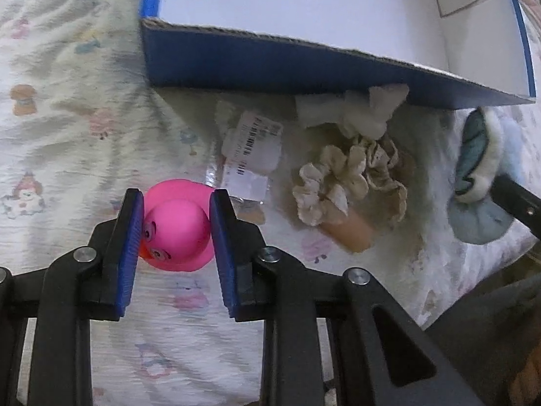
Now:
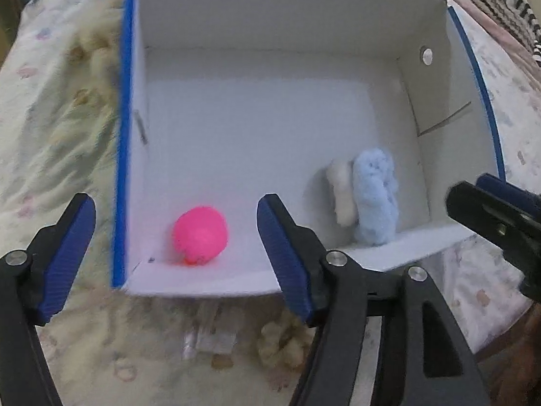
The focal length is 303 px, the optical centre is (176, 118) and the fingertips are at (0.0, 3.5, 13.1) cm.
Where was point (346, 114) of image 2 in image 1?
out of view
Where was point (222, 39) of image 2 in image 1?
out of view
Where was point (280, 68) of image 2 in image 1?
out of view
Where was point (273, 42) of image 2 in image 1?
out of view
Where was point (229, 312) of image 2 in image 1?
[261, 145]
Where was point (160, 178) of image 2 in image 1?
out of view
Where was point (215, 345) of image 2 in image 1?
[243, 189]
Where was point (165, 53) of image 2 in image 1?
out of view
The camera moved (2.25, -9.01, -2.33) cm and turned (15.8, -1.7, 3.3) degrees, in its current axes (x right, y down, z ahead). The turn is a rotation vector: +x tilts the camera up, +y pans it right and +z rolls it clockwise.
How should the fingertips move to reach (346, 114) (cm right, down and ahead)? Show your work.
Same point in image 1: out of view, so can't triangulate
Depth by eye ≈ 29.3 cm
Right of the camera ≈ 18.6 cm
Down from the camera ≈ -0.5 cm
From the fingertips = (right, down, depth) - fingertips = (18.6, -0.5, 29.3) - (0.0, 3.5, 13.1) = (18.6, -4.0, 16.2) cm
If I closed now, would that point be between the fingertips? no
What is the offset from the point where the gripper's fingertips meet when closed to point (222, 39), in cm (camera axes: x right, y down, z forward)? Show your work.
Same point in image 1: out of view, so can't triangulate
Depth by eye ≈ 30.6 cm
Right of the camera ≈ 4.9 cm
Down from the camera ≈ -8.2 cm
From the fingertips = (right, down, depth) - fingertips = (4.9, -8.2, 30.6) - (0.0, 3.5, 13.1) = (4.9, -11.7, 17.5) cm
If I closed now, would that point be between the fingertips? no
